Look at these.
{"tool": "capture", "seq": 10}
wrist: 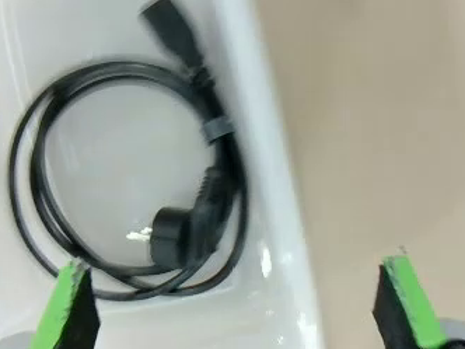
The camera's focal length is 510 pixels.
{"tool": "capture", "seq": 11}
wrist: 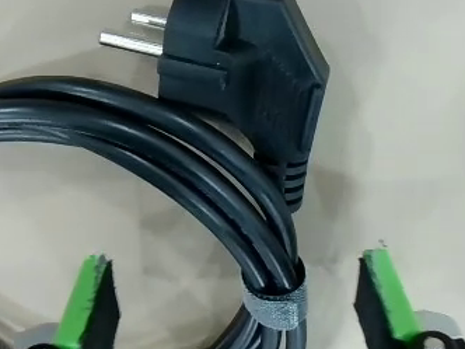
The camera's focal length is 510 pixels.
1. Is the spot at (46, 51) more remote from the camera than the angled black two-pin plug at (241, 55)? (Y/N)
Y
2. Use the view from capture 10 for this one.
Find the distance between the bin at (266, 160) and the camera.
21.6cm
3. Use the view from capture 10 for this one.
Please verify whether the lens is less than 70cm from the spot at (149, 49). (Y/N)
Y
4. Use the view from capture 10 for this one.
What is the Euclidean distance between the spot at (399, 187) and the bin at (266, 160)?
14.7cm
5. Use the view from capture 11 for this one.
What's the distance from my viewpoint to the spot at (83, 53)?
13.7cm
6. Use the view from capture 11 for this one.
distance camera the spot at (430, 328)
10.9cm
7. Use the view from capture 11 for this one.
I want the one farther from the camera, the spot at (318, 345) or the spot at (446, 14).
the spot at (318, 345)
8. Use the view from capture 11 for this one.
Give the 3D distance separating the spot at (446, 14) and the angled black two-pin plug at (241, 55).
6.8cm
